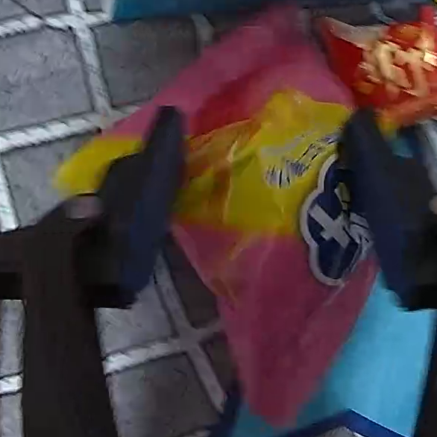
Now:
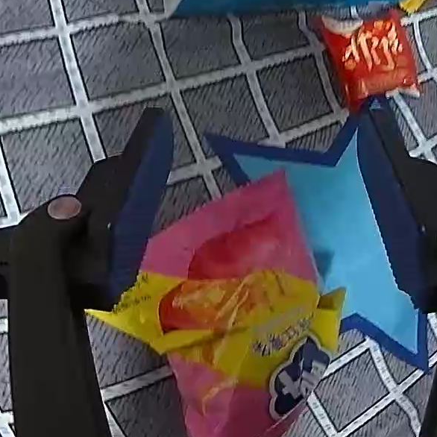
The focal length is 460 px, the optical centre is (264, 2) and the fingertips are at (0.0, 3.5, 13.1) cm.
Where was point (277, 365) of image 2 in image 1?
out of view
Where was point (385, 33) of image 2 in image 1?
[412, 43]
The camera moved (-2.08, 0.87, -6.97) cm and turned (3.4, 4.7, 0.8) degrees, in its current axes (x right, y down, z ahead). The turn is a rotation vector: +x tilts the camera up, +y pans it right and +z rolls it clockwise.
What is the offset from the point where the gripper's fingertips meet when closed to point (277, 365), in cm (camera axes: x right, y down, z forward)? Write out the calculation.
In image 1: out of view, so can't triangulate
Estimated depth ≈ 11.3 cm
Right of the camera ≈ 0.4 cm
Down from the camera ≈ 11.6 cm
From the fingertips = (right, down, depth) − fingertips = (0.4, 11.6, 11.3) − (0.0, 3.5, 13.1) = (0.4, 8.1, -1.8) cm
Between the fingers? no
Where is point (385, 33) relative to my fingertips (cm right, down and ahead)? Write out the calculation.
In image 1: (412, 43)
Lens distortion: small
Corrected for the turn = (412, 43) rotated by (-3.4, -4.7, -0.8) degrees = (373, 68)
Parallax in y = 68 − 33 = 35 px
Pixels from centre = 68 − 2 = 66 px
Depth = (focal length × move down − pixels from centre × move ahead) ÷ parallax = (460 × 0.87 − 66 × (-6.97)) ÷ 35 = (400.2 − (-460.02)) ÷ 35 = 860.22 ÷ 35 = 24.6 cm
Right of the camera = (x − centre x) × depth ÷ focal length = (385 − 264) × 24.6 ÷ 460 = 6.5 cm
Down from the camera = (y − centre y) × depth ÷ focal length = (33 − 2) × 24.6 ÷ 460 = 1.7 cm
From the fingertips = (right, down, depth) − fingertips = (6.5, 1.7, 24.6) − (0.0, 3.5, 13.1) = (6.5, -1.8, 11.5) cm
Between the fingers? no
